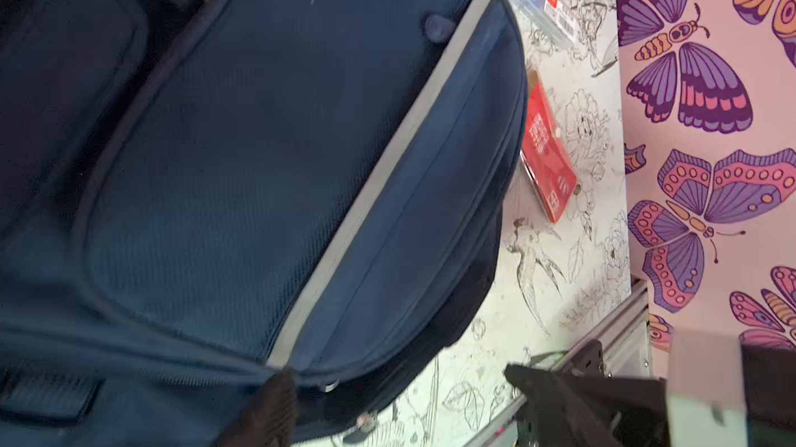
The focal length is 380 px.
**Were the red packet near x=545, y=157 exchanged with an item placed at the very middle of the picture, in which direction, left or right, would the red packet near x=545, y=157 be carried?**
left

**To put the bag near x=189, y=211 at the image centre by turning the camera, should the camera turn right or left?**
left

